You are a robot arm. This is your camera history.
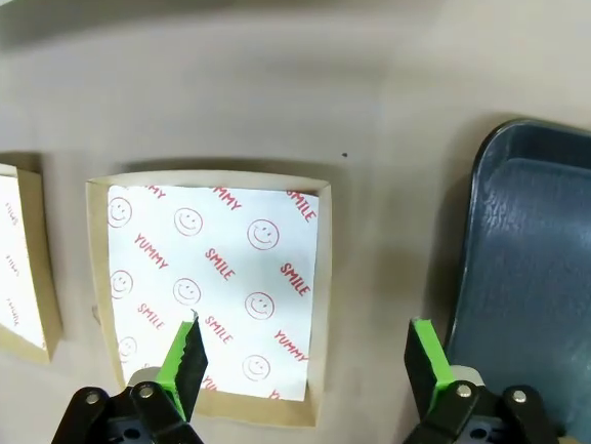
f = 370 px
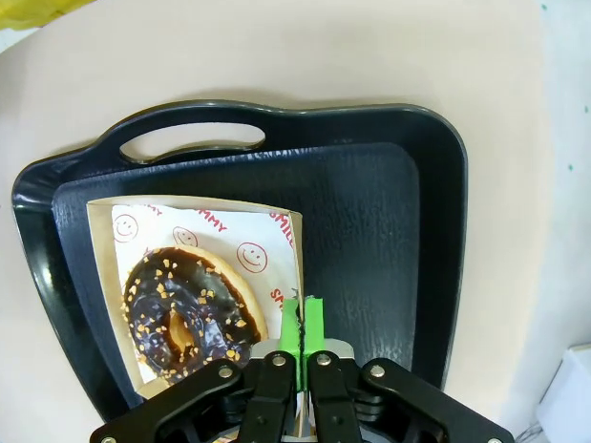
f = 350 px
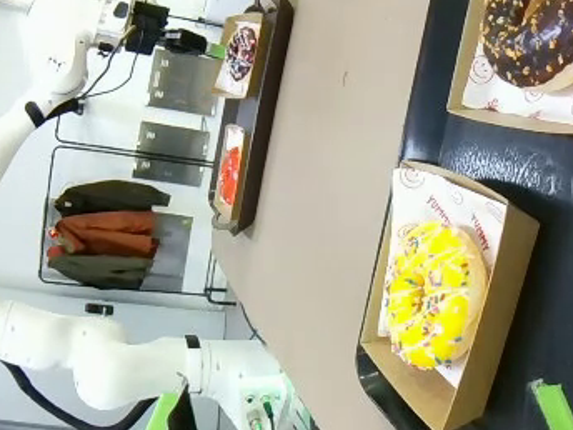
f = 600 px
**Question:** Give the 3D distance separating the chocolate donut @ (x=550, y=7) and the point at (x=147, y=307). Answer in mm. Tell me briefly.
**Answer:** Straight line: 4438 millimetres.

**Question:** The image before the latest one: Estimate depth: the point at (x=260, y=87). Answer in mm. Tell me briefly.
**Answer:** Approximately 183 millimetres.

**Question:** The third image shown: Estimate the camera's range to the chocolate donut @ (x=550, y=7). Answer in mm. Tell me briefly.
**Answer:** Close to 287 millimetres.

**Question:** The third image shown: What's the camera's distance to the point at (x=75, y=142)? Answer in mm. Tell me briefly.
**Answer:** Roughly 4130 millimetres from the viewpoint.

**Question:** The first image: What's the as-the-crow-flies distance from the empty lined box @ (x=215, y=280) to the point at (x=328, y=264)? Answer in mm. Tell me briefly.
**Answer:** Close to 69 millimetres.

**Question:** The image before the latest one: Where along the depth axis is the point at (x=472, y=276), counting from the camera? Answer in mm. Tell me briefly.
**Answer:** About 208 millimetres from the camera.

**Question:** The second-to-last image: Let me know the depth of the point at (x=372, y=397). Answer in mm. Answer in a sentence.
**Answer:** It's about 89 millimetres away.

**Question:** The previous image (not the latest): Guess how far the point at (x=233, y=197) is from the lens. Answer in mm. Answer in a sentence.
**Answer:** It's roughly 199 millimetres from the lens.

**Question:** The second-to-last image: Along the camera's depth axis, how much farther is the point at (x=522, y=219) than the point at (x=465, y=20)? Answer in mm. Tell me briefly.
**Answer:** Around 33 millimetres deeper.

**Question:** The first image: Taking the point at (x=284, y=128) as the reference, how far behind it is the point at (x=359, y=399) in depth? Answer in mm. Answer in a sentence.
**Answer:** That's about 29 millimetres.

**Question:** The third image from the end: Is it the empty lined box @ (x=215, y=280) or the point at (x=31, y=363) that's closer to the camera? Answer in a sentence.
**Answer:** The empty lined box @ (x=215, y=280) is closer.

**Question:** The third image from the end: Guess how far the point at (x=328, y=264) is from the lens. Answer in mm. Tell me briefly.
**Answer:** About 197 millimetres from the camera.

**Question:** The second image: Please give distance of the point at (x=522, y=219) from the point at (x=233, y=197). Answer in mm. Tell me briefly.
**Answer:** Around 185 millimetres, point to point.

